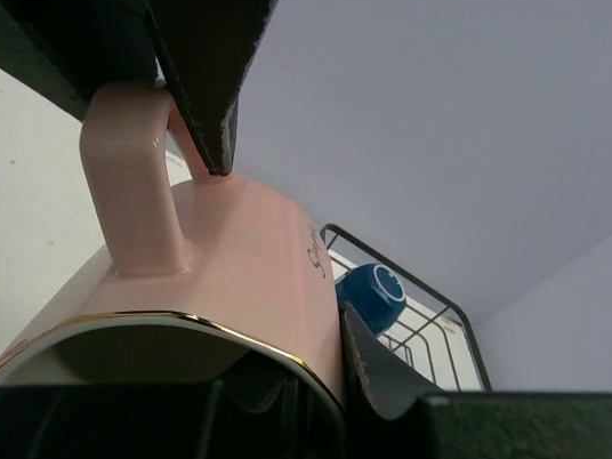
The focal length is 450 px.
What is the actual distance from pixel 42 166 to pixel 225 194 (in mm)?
426

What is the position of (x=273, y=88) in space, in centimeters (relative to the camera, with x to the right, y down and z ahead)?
(-4.3, -18.6, 60.3)

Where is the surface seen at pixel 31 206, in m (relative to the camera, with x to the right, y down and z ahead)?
(-0.260, -0.022, 0.434)

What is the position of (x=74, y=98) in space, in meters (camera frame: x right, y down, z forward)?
(-0.046, -0.026, 0.092)

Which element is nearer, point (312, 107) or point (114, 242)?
point (114, 242)

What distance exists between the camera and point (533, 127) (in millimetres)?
619

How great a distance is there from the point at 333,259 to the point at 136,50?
2.014 feet

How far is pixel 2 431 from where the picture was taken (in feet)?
0.108

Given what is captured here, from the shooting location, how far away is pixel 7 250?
1.279ft

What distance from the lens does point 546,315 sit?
29.46 inches

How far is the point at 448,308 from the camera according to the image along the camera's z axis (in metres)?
0.769

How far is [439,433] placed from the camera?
31 mm

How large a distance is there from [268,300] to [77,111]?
0.188ft

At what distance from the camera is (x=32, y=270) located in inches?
15.41

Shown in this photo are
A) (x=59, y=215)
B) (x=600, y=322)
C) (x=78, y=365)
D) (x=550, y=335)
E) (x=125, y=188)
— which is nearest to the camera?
(x=125, y=188)

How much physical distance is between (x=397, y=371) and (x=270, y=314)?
0.029 metres

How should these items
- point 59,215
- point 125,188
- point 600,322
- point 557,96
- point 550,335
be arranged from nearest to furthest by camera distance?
1. point 125,188
2. point 59,215
3. point 557,96
4. point 600,322
5. point 550,335

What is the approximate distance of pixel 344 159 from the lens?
0.662 m

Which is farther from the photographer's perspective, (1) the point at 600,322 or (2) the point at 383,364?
(1) the point at 600,322

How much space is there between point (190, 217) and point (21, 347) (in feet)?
0.157

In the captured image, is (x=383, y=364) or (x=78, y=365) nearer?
(x=383, y=364)

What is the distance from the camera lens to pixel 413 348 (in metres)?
0.681

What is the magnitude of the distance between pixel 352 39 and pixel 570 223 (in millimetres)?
464
